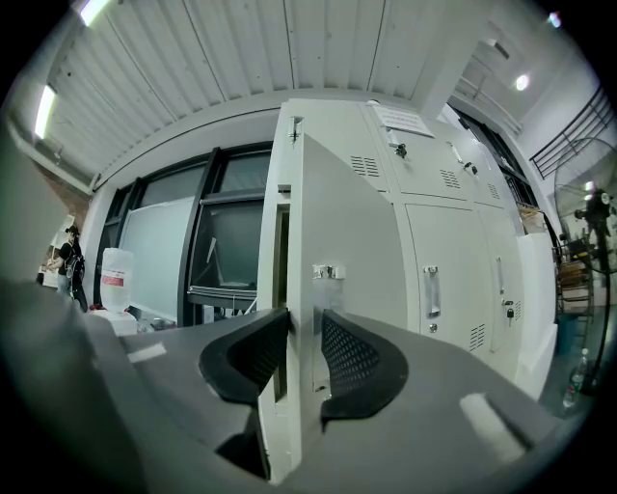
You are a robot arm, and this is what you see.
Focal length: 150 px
Relative to the camera, the spot at (300, 122) sits at a depth of 14.0 inches.
From the spot at (229, 214) to the spot at (254, 259) it is 18.3 inches.
In this image, the depth of the spot at (229, 214) is roughly 47.6 inches.
